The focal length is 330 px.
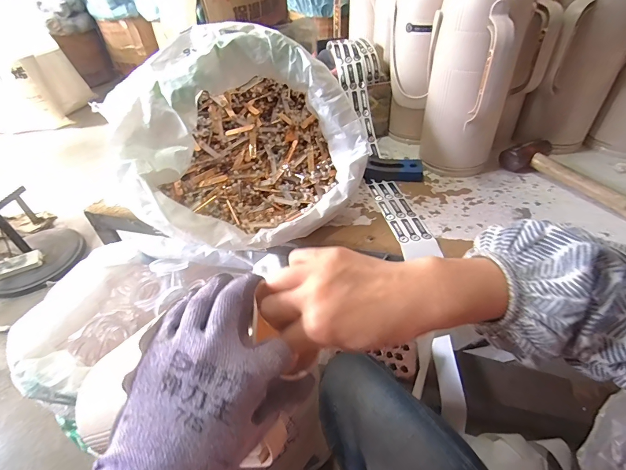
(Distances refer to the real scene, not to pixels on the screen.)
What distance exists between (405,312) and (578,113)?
0.714m

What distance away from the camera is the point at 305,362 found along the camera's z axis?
0.252 meters

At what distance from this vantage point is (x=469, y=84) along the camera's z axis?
0.535 metres

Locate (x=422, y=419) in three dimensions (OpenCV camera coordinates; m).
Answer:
(0.154, 0.260, 0.461)

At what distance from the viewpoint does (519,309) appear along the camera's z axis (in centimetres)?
21.1

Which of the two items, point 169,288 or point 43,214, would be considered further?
point 43,214

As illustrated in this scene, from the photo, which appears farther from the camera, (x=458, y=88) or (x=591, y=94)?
(x=591, y=94)

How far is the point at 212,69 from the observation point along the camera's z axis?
1.644 ft

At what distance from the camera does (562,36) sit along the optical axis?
547 mm

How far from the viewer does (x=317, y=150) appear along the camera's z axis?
61.4 centimetres

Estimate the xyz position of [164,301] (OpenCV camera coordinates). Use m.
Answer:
(-0.243, 0.108, 0.533)

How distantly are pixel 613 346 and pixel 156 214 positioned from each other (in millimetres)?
493

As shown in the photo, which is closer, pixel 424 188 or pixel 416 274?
pixel 416 274

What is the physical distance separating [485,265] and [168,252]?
21.32 inches

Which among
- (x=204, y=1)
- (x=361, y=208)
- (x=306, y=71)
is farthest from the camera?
(x=204, y=1)

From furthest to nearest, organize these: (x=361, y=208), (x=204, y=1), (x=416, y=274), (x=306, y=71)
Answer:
(x=204, y=1)
(x=361, y=208)
(x=306, y=71)
(x=416, y=274)

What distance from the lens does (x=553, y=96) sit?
2.061 feet

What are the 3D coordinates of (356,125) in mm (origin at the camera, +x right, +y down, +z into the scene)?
(73, -183, 545)

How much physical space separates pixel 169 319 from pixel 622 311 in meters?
0.301

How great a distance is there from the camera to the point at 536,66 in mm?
592

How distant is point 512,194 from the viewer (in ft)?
1.968

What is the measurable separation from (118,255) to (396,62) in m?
0.666

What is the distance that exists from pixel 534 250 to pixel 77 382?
1.709 ft
